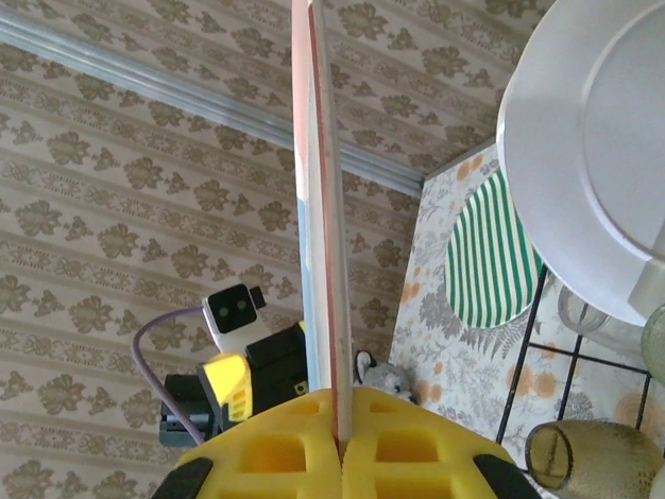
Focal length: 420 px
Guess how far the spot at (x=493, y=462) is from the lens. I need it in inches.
2.4 inches.

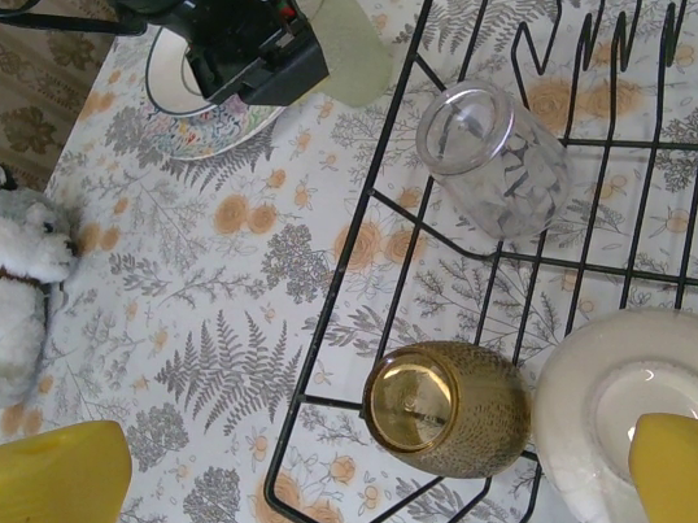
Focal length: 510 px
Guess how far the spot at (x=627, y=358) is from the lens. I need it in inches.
8.0 inches.

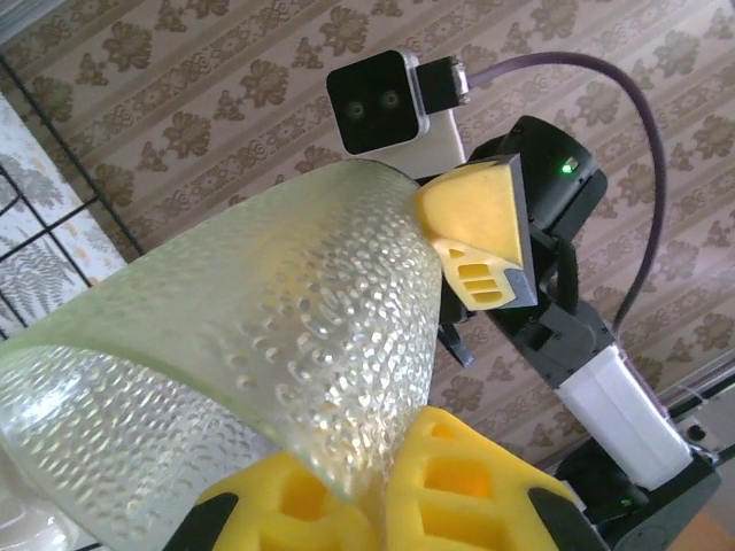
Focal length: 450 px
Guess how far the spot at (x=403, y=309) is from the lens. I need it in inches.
3.7 inches.

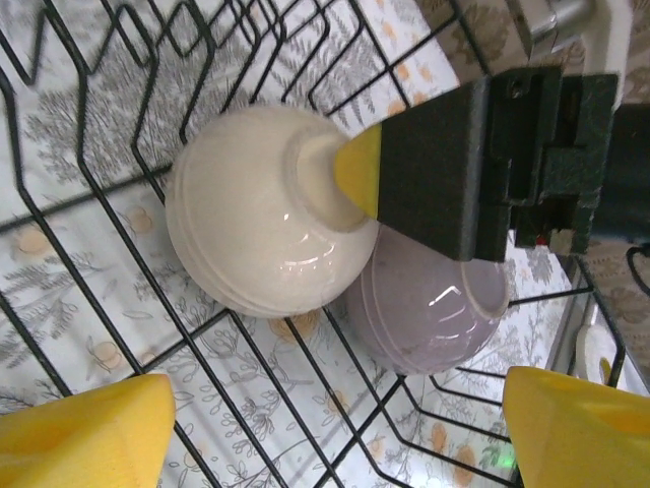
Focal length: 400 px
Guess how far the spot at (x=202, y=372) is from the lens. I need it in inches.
8.4 inches.

